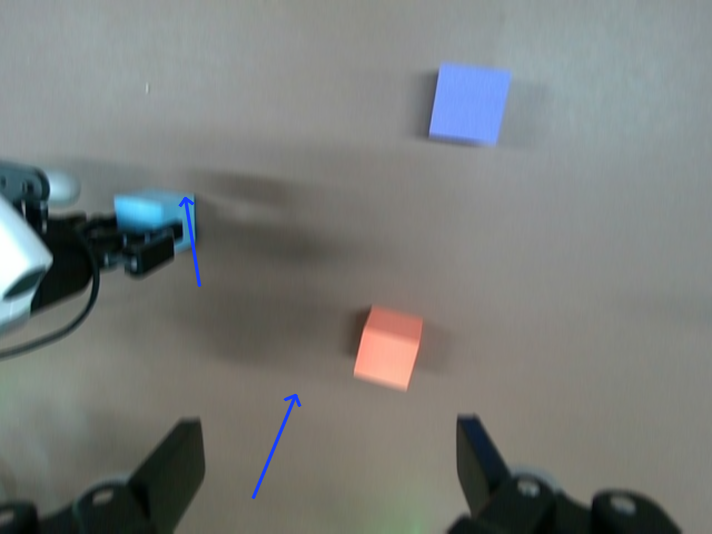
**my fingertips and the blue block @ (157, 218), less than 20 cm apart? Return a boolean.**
False

